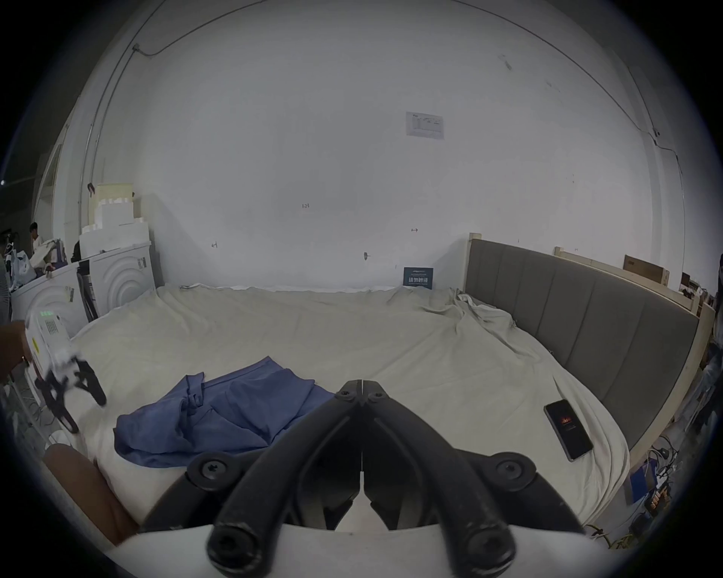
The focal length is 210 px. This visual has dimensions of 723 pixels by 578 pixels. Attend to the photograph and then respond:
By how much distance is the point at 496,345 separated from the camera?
0.539 m

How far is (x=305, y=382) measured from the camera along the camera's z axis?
0.421 m

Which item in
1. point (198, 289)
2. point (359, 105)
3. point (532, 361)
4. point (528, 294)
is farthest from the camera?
point (198, 289)

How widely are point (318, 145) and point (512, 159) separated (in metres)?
1.203

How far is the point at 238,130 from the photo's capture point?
36.85 inches

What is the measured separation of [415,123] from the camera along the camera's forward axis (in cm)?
94.9

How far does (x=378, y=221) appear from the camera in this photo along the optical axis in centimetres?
112.3

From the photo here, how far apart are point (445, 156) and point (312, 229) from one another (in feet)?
2.827

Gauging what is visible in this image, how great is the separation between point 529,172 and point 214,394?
1.868 meters

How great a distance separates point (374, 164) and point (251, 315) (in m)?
0.958

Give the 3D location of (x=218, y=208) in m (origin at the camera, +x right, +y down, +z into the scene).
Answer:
(-0.887, -0.502, 1.085)

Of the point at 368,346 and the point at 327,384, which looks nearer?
the point at 327,384

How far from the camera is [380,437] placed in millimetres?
72

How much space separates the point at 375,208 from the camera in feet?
3.620

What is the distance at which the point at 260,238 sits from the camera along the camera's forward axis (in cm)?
114.5

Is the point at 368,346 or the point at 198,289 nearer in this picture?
the point at 368,346

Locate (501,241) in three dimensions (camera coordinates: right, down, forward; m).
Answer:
(0.879, -0.300, 1.139)

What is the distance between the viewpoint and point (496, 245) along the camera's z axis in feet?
2.656

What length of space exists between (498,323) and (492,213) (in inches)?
31.66

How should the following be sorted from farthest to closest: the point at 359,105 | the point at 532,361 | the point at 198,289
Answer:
1. the point at 198,289
2. the point at 359,105
3. the point at 532,361

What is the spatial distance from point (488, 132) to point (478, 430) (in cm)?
149.5

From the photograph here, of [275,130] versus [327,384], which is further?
[275,130]

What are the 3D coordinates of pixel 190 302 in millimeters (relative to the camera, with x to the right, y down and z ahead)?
(-838, 66, 835)
